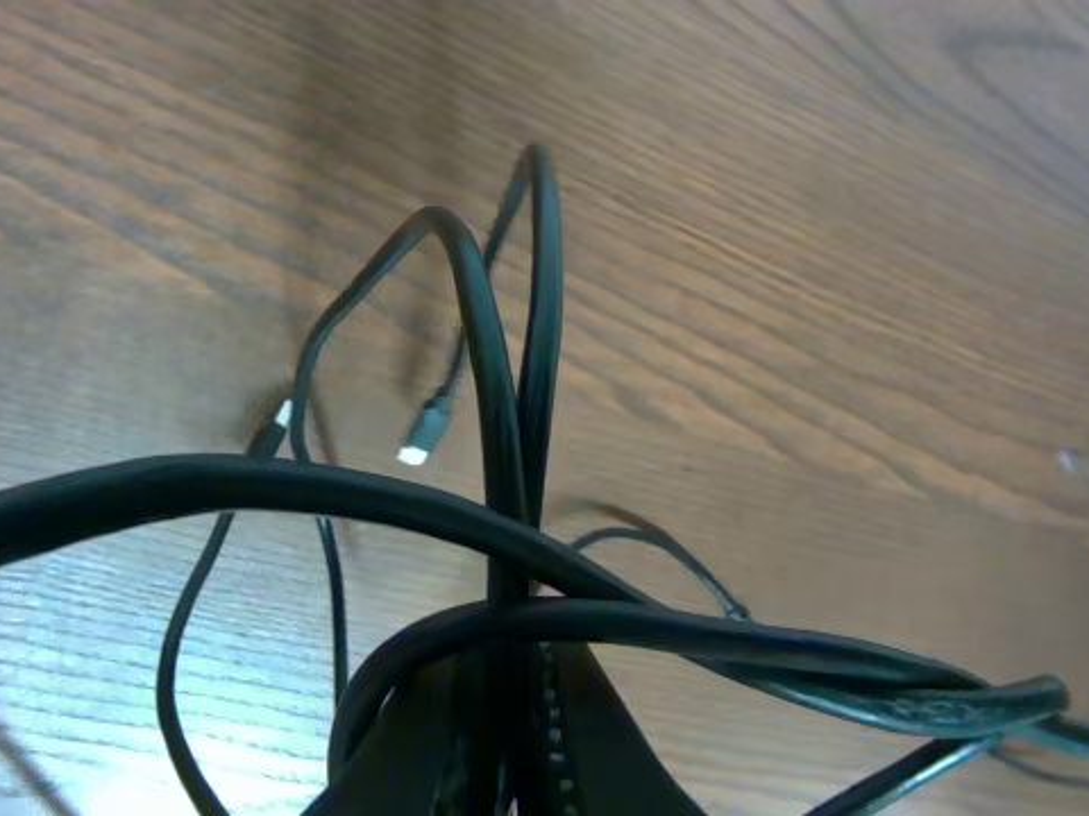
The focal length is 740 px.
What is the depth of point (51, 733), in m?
0.26
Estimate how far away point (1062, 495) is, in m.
0.44
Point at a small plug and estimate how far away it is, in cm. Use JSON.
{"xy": [429, 427], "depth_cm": 30.1}
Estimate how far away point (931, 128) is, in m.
0.39
